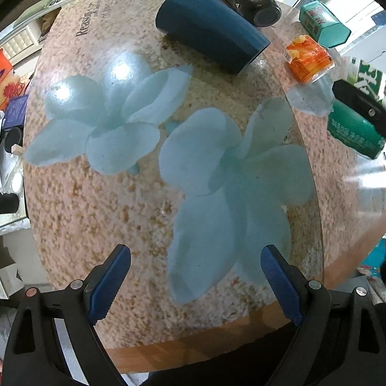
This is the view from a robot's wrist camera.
- Report the depth value at the round flower-patterned table @ (113, 208). Measure in inches. Leave out the unit.
= 6.0
- From the camera, how far is point (168, 47) (inches)? Leave out the unit.
= 6.7
- how far away is point (251, 251) from the camera in this shot
Measure in inches. Leave out the unit.
= 6.8
- I need the actual distance from point (97, 207) to the round flower-patterned table @ (113, 208), not the on-screen one. Measure in inches. Leave out the unit.
= 0.6
- Tell me if point (319, 118) is farther away than point (179, 154). (Y/N)
= Y
- At what distance from the camera does point (158, 290) appear (inches)? Leave out the unit.
= 6.1
